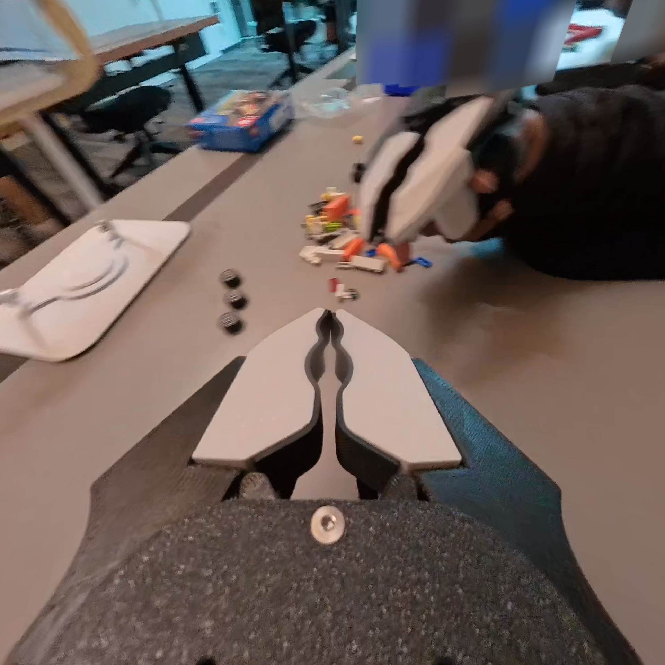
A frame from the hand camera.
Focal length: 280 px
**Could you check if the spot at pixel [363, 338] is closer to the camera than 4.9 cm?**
No

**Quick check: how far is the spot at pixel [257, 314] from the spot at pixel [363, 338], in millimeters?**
196

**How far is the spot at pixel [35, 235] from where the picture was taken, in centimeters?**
186.3

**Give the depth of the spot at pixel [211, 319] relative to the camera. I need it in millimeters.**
282

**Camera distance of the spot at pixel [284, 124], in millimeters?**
557

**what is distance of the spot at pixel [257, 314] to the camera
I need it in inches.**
11.0

